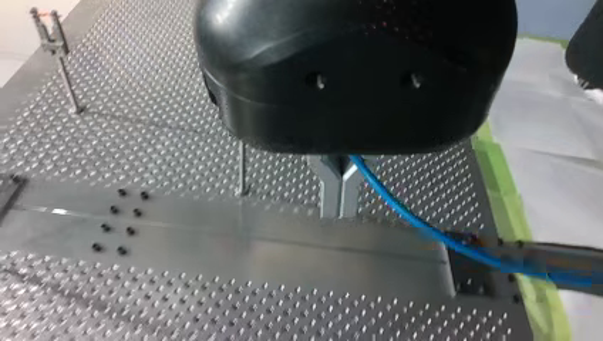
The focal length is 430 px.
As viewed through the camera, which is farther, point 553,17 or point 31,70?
point 553,17

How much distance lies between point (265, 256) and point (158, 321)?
14.0 cm

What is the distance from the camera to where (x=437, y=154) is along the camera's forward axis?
0.72 meters

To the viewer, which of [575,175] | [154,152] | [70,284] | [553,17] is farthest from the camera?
[553,17]

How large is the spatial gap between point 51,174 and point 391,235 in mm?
472

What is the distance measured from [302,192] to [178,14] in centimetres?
54.7

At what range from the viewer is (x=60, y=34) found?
0.60m

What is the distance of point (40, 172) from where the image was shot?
597 millimetres

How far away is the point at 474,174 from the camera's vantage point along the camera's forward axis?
27.33 inches

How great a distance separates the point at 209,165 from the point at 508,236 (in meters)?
0.45

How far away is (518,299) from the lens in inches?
21.36

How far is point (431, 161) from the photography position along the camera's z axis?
0.70m

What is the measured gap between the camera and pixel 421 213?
0.62 metres

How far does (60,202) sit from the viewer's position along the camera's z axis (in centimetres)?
56.8

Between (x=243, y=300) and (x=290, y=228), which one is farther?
(x=290, y=228)

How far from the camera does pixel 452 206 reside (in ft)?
2.11

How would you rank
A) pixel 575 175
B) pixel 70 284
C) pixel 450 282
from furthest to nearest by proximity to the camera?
1. pixel 575 175
2. pixel 450 282
3. pixel 70 284

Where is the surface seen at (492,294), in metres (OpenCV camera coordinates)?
(0.233, 0.139, 0.542)

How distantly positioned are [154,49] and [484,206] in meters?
0.65

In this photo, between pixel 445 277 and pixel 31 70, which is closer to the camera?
pixel 445 277

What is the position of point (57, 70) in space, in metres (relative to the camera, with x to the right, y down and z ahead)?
(-0.429, -0.196, 0.748)

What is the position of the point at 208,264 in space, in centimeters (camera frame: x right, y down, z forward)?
(-11.7, 9.7, 51.7)

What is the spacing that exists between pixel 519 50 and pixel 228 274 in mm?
870
